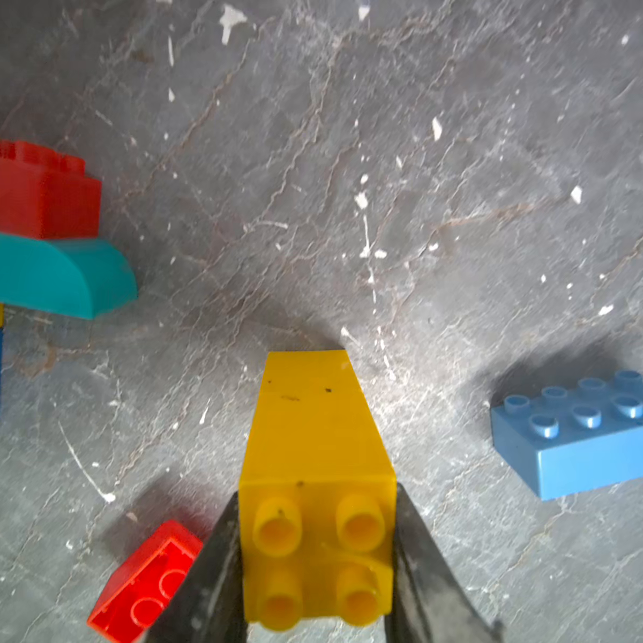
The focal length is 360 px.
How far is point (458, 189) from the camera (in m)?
0.128
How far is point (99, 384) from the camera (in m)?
0.135
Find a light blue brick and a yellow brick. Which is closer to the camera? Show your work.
Light blue brick: at (599, 434), depth ≈ 11.9 cm
Yellow brick: at (316, 476), depth ≈ 6.4 cm
Depths: 6.4 < 11.9
Closer: yellow brick
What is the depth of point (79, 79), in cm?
11.4
